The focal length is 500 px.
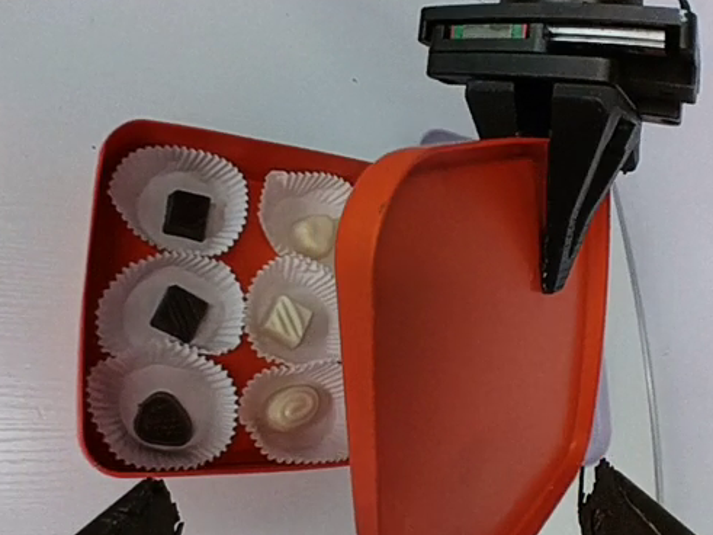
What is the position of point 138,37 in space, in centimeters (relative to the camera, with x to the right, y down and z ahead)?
(-16.1, -16.7, 31.6)

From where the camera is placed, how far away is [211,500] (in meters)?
0.266

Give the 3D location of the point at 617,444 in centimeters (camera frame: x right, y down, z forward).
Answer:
(27.3, 18.8, 45.3)

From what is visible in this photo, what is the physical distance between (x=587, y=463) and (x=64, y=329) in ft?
1.464

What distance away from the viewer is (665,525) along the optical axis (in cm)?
6.5

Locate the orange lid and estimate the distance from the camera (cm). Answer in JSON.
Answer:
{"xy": [465, 374], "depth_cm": 13.8}

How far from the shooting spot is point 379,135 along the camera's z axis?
1.313 feet

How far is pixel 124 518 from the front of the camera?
0.078m

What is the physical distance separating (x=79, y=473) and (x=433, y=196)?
0.248 meters

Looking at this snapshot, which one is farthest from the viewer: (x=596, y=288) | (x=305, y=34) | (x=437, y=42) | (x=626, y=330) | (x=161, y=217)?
(x=626, y=330)

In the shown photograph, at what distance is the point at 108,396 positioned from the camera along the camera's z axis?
0.791 feet

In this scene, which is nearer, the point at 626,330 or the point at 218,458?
the point at 218,458

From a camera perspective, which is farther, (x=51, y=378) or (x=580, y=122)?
(x=51, y=378)

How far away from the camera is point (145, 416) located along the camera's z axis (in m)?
0.246

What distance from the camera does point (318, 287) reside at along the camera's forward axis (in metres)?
0.320

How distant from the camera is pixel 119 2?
1.030ft

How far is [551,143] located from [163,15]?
317mm

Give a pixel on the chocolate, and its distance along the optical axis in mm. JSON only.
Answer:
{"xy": [177, 313], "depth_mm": 270}

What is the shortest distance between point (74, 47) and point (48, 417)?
0.245 m
